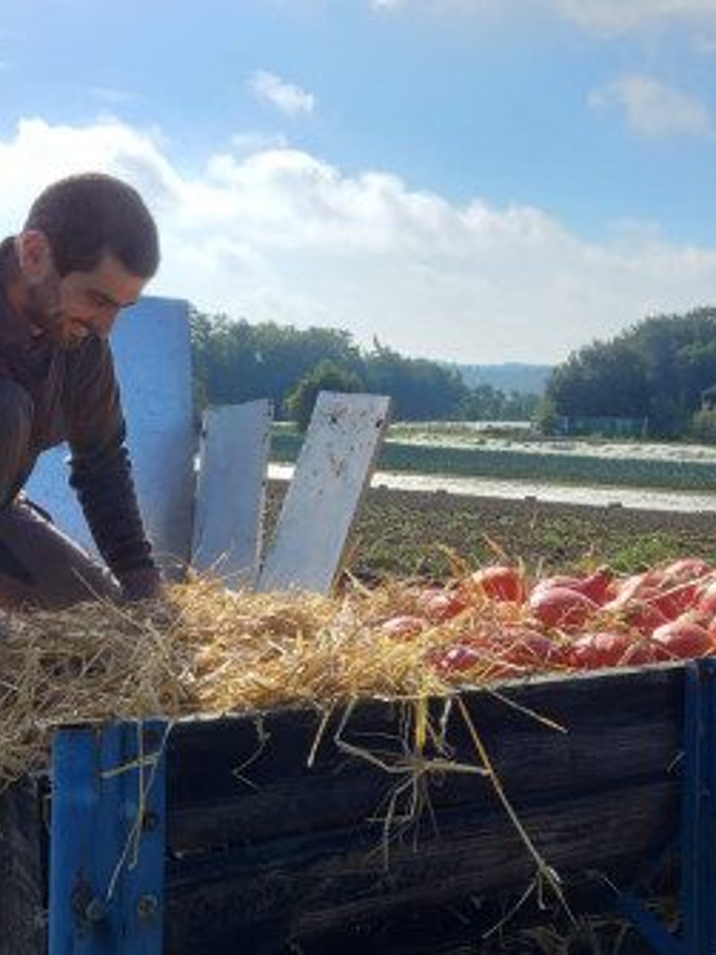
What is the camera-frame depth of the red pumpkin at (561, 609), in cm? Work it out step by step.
Edges: (528, 606), (596, 606)
True span parallel to the image plane ≈ 14.1 cm
Span in the image = 596 − 528 = 68 px
Focal length ≈ 1250 px
Distance from the camera = focal length × true span ÷ span in the image = 1250 × 14.1 ÷ 68 = 259.2 cm
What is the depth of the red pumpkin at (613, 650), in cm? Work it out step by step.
Edges: (568, 656), (657, 647)
True span parallel to the image plane ≈ 16.8 cm
Span in the image = √((657 − 568)² + (656 − 647)²) = 89 px
Distance from the camera = focal length × true span ÷ span in the image = 1250 × 16.8 ÷ 89 = 236.0 cm
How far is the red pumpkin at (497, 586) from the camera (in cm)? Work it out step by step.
Edges: (470, 584), (525, 584)
True span parallel to the image plane ≈ 13.2 cm
Span in the image = 525 − 470 = 55 px
Distance from the camera = focal length × true span ÷ span in the image = 1250 × 13.2 ÷ 55 = 300.0 cm
